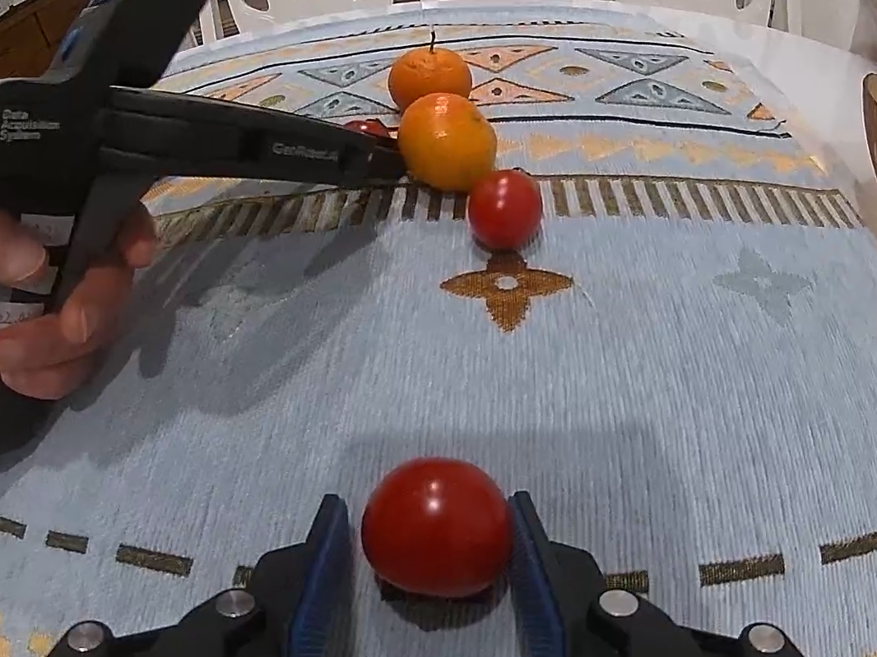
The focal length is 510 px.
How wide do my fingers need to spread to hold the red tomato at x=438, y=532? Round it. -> 3 cm
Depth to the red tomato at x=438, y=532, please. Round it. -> 10 cm
